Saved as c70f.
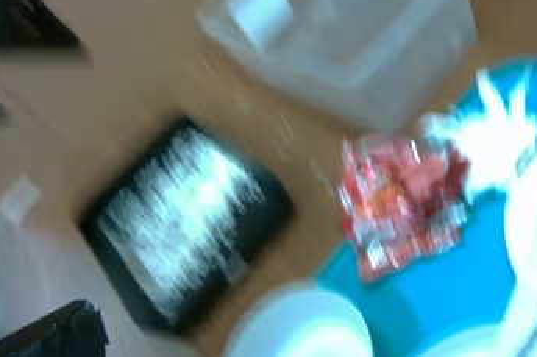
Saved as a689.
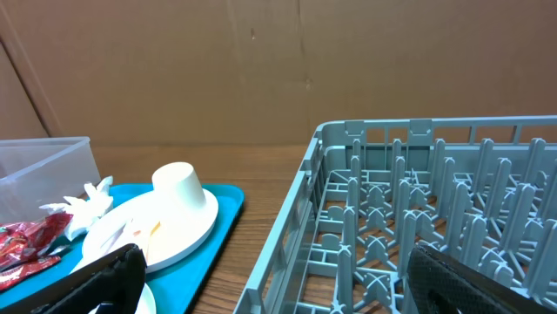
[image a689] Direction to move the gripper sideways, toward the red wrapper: left.
